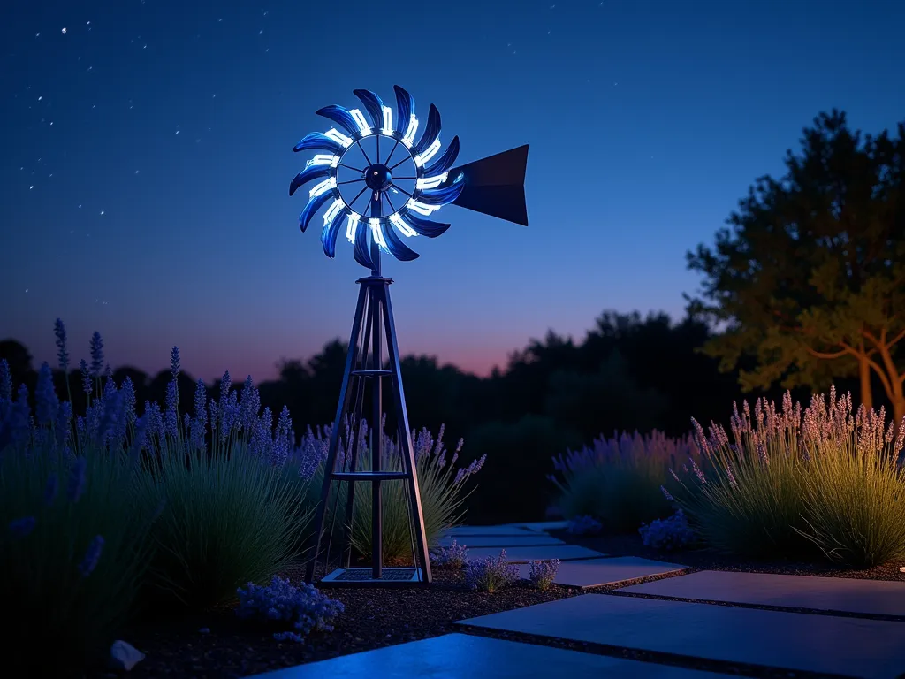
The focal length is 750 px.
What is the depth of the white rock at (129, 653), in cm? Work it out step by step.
Opposite edges: (113, 642), (140, 662)
Real span ≈ 10.5 cm
Span in the image = sqrt((140 - 113)^2 + (662 - 642)^2) = 34 px
Distance from the camera = focal length * real span / span in the image = 750 * 10.5 / 34 = 231.6 cm
